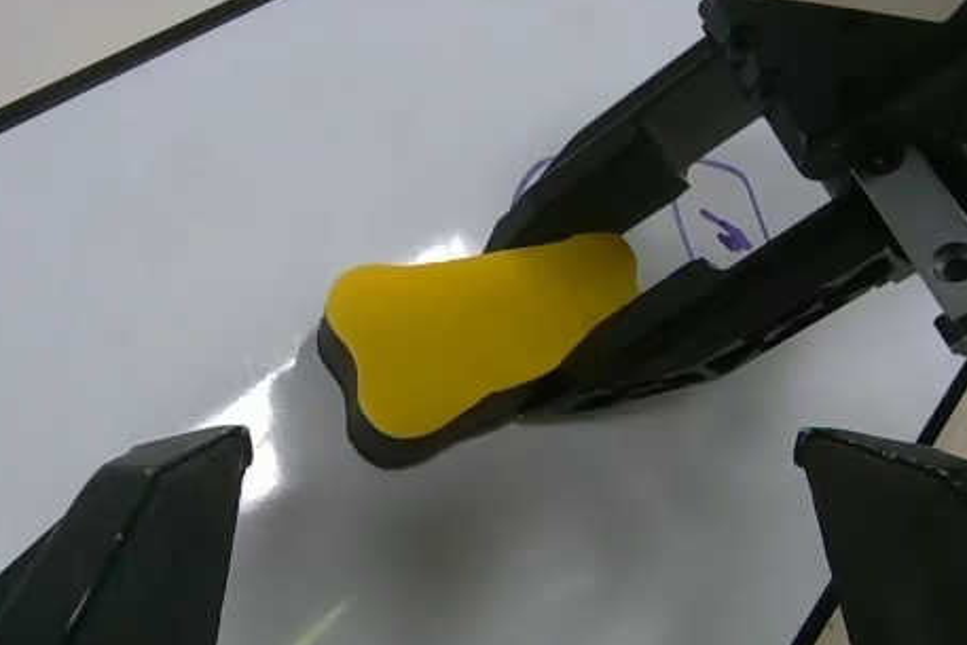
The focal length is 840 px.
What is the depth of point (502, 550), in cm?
16.7
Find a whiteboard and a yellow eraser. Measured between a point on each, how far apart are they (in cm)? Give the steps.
Whiteboard: pixel (551, 614), depth ≈ 16.6 cm
Yellow eraser: pixel (439, 347), depth ≈ 14.7 cm
Difference in the image plane ≈ 5.7 cm
Depth difference = 16.6 − 14.7 = 1.9 cm
Straight-line distance = √(difference in the image plane² + depth difference²) = √(5.7² + 1.9²) = 6.0 cm
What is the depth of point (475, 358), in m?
0.149
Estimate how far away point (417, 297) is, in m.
0.150
